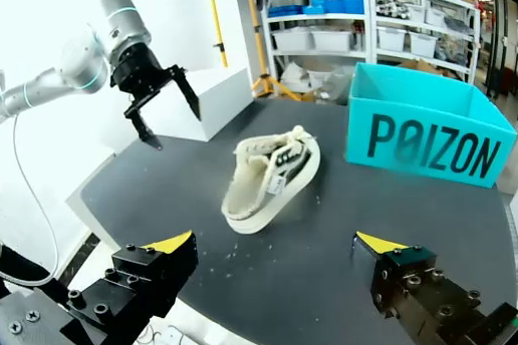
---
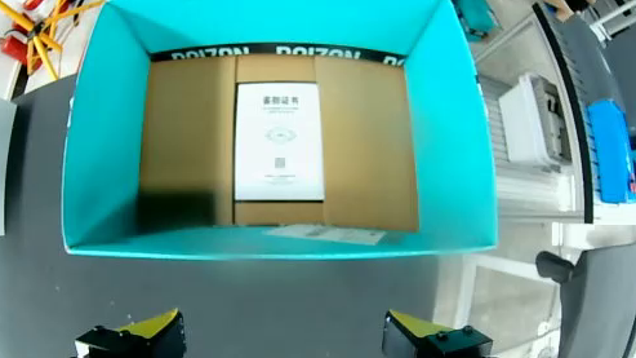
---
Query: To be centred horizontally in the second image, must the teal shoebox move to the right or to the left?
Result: right
